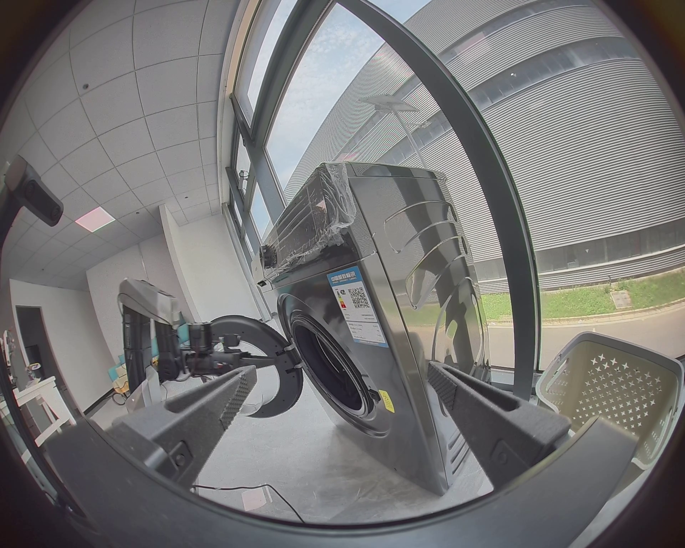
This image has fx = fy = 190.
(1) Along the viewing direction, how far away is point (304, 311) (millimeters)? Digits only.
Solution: 405
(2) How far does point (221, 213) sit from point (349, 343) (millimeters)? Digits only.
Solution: 5149
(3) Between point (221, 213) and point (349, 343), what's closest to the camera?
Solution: point (349, 343)
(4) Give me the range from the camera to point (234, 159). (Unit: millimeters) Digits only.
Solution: 2491
